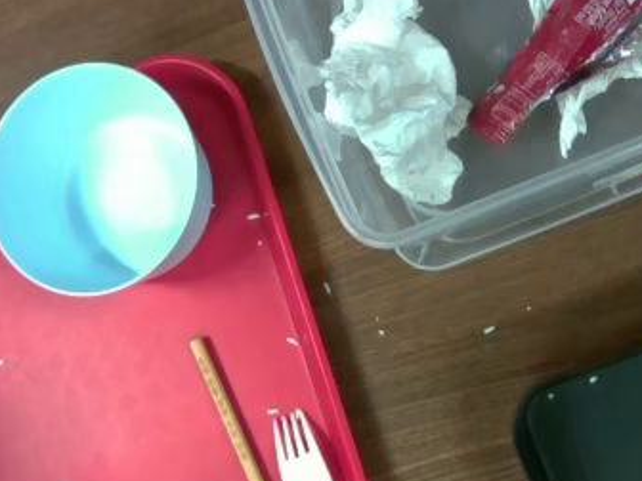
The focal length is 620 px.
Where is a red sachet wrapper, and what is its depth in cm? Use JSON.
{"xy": [595, 16], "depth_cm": 29.1}
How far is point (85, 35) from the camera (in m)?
0.37
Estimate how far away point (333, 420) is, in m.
0.33
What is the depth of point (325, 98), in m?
0.30
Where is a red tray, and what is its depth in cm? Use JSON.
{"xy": [10, 436], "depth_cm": 36.4}
